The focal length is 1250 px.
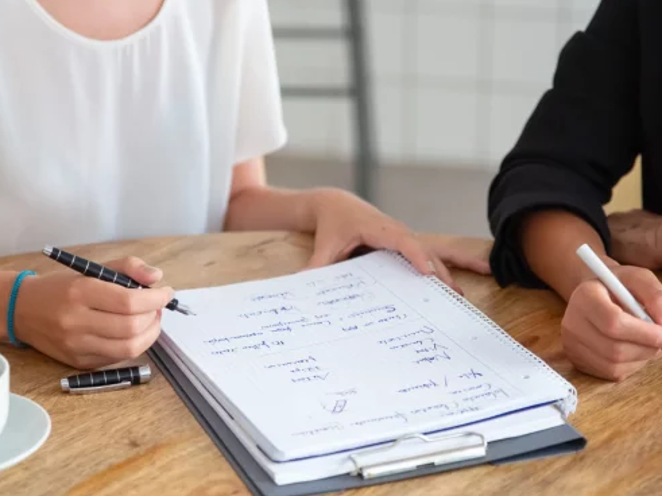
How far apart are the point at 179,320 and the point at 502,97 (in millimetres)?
2850

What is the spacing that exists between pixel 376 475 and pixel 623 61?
81cm

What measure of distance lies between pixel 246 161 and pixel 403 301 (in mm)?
562

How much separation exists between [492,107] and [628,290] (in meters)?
2.81

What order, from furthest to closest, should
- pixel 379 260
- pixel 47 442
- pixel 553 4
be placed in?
pixel 553 4
pixel 379 260
pixel 47 442

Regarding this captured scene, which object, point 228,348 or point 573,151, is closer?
point 228,348

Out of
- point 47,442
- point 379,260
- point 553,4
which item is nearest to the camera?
point 47,442

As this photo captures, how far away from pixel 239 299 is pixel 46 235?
408 millimetres

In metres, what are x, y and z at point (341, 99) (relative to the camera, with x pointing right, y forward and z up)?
(0.03, 4.06, 0.48)

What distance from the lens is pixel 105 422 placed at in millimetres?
1053

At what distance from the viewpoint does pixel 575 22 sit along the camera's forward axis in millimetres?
3790

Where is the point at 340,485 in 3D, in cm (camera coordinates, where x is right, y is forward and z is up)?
(1, 95, -18)

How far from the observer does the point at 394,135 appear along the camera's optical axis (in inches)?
160

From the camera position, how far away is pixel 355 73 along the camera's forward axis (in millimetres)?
3347

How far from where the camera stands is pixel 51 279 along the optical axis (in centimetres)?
118

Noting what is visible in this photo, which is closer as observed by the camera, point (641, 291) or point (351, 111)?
point (641, 291)

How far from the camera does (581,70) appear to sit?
1.58 metres

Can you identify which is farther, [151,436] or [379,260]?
[379,260]

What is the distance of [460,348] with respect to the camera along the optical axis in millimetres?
1155

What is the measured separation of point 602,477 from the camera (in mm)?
966

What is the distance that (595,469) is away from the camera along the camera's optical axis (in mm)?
979

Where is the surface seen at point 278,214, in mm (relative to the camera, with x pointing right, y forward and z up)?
(-69, 1644, 43)

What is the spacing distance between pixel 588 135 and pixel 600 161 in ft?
0.11
